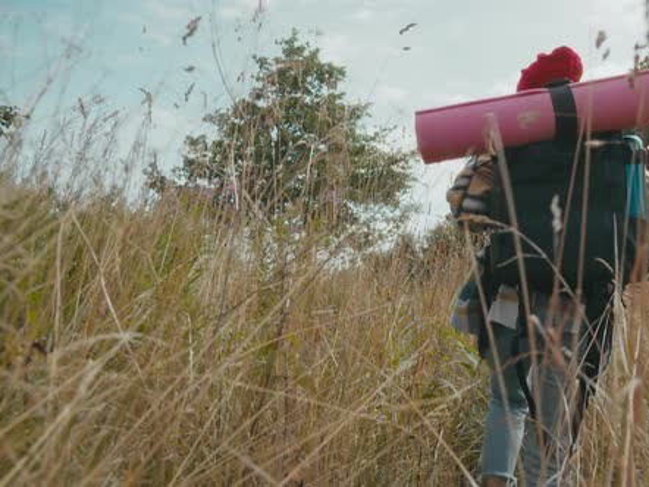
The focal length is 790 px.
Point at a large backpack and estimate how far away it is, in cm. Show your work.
Pixel: (570, 213)
Edge pixels: (491, 275), (642, 157)
Apparent span = √((642 - 491)² + (275 - 157)²) = 192 px
True span ≈ 39.3 cm
Distance from the camera = focal length × true span / apparent span = 790 × 39.3 / 192 = 161.7 cm
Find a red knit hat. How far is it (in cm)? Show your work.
Pixel: (551, 69)
Edge pixels: (517, 82), (579, 57)
Apparent span = √((579 - 517)² + (82 - 57)²) = 67 px
True span ≈ 15.6 cm
Distance from the camera = focal length × true span / apparent span = 790 × 15.6 / 67 = 183.9 cm
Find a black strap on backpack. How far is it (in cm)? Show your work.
Pixel: (564, 113)
Edge pixels: (558, 84), (570, 143)
Apparent span = √((570 - 558)² + (143 - 84)²) = 60 px
True span ≈ 12.3 cm
Distance from the camera = focal length × true span / apparent span = 790 × 12.3 / 60 = 161.9 cm
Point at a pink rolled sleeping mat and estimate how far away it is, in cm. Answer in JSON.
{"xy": [557, 112], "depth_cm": 162.0}
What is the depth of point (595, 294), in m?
1.622
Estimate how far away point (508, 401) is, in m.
1.765
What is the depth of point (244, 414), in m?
1.513
